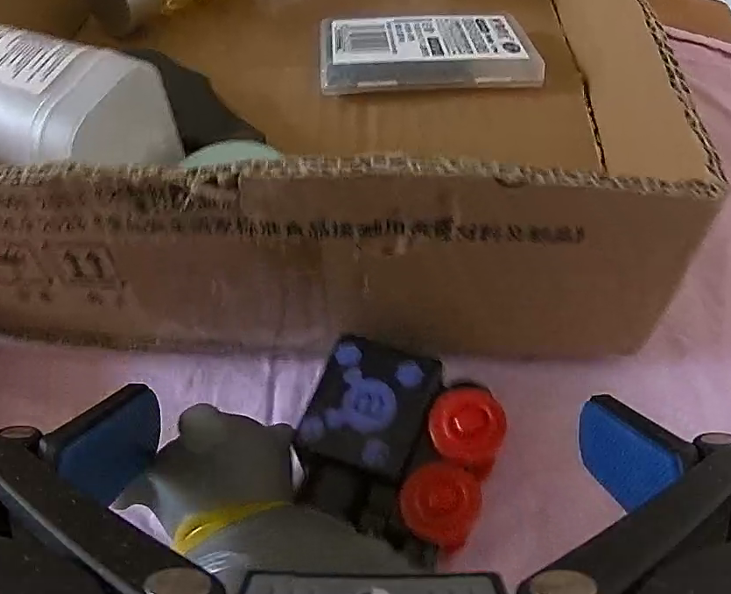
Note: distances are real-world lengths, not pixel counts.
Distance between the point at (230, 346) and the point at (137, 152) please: About 6.4 cm
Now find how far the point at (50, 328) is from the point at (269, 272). About 8.4 cm
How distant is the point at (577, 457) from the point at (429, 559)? About 5.8 cm
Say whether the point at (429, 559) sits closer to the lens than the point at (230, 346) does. Yes
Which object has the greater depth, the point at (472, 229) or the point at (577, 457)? The point at (577, 457)
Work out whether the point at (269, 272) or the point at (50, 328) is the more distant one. The point at (50, 328)
